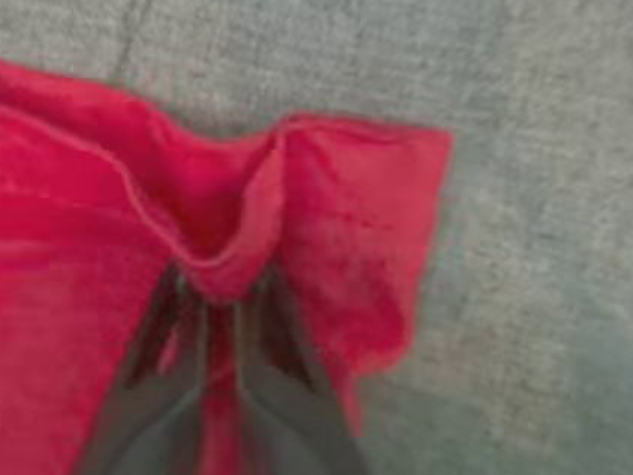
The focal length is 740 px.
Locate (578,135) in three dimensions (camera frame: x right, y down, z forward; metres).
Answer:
(0.035, -0.014, 0.105)

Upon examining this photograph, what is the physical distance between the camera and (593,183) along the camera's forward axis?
105mm

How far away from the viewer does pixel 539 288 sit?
0.344 ft

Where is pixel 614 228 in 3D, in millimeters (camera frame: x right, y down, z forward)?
(39, -1, 104)

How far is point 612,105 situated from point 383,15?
0.03m

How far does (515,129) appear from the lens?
0.11m

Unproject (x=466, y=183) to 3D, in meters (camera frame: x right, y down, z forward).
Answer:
(0.020, -0.008, 0.106)

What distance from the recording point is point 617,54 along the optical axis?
105 millimetres

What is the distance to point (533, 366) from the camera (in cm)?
10.4

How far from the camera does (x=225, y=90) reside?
0.11 metres

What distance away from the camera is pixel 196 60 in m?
0.11

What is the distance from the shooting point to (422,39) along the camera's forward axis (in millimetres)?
108

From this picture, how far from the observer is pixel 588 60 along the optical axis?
106 mm
